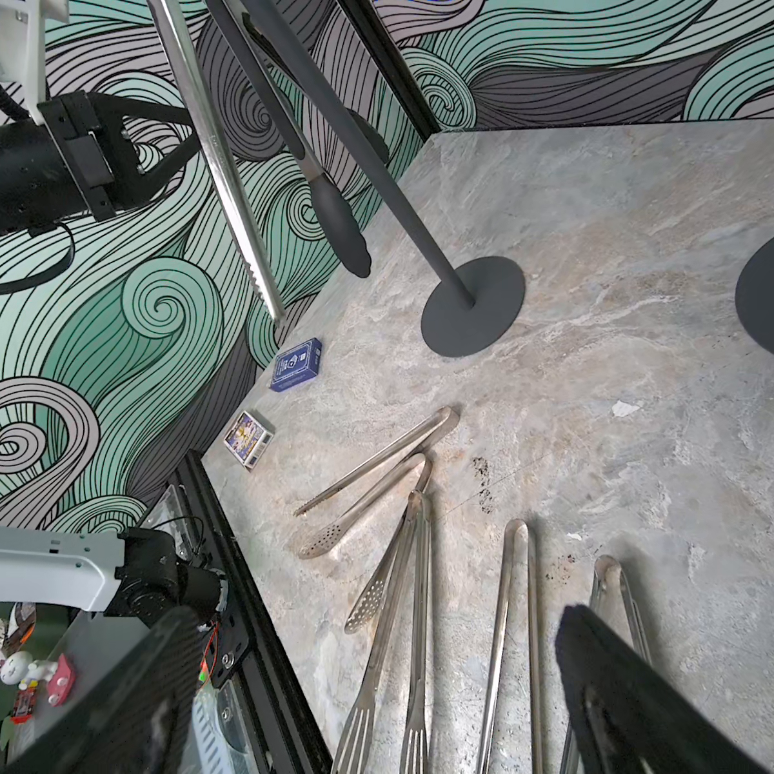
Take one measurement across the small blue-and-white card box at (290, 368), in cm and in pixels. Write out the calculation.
True size: about 9.2 cm
Edge pixels: (272, 378), (321, 354)
Size in pixels = sqrt((321 - 272)^2 + (378 - 354)^2) = 55 px
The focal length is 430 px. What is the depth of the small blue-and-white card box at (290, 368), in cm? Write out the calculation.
Distance from the camera = focal length * true size / size in pixels = 430 * 9.2 / 55 = 71.9 cm
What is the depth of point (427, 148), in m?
0.791
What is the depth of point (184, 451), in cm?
81.8
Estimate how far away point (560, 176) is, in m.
0.564
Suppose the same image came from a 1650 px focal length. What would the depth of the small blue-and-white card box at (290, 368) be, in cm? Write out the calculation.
Distance from the camera = focal length * true size / size in pixels = 1650 * 9.2 / 55 = 276.0 cm
